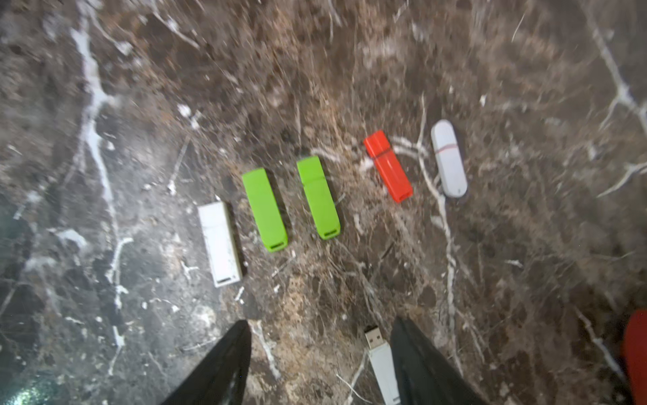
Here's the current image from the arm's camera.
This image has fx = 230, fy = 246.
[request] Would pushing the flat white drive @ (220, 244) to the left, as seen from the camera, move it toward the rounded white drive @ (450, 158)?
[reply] No
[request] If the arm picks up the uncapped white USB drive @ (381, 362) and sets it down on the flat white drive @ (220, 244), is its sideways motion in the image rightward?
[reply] No
